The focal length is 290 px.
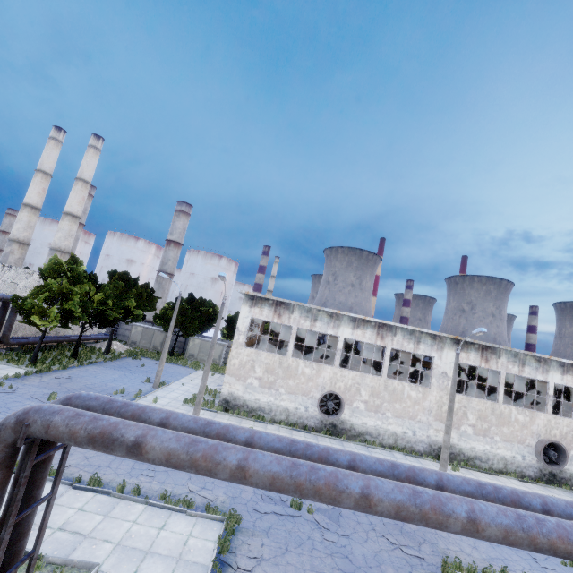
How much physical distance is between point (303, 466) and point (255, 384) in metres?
19.6

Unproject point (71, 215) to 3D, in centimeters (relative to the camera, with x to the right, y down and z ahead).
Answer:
(-3535, -1168, 4703)

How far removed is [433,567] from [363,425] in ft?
41.0

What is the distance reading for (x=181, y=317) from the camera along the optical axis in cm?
4091

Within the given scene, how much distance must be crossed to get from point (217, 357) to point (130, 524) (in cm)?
3349

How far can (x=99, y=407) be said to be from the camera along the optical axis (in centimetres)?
613

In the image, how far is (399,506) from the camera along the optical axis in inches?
195

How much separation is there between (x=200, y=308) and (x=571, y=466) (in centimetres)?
4812

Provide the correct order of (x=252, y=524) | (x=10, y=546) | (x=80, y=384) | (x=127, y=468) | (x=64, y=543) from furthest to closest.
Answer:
(x=80, y=384), (x=127, y=468), (x=252, y=524), (x=64, y=543), (x=10, y=546)

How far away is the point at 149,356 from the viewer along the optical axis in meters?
37.7

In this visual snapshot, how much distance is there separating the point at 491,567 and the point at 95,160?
212ft

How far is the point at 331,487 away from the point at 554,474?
30.0 metres

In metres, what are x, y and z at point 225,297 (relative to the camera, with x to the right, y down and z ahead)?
(-4.38, 0.80, 20.48)

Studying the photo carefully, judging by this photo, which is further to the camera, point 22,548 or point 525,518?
point 22,548

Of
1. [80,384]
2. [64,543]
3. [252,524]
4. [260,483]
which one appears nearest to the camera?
[260,483]

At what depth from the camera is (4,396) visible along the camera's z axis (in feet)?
58.1

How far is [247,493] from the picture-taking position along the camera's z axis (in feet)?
43.1

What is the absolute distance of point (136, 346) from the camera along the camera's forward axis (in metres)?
43.1

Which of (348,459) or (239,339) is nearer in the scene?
(348,459)

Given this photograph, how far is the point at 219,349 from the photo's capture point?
43125mm

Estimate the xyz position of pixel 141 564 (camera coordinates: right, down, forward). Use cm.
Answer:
(-431, 829, 854)

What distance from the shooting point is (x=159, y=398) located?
76.4 ft

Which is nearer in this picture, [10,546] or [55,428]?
[55,428]
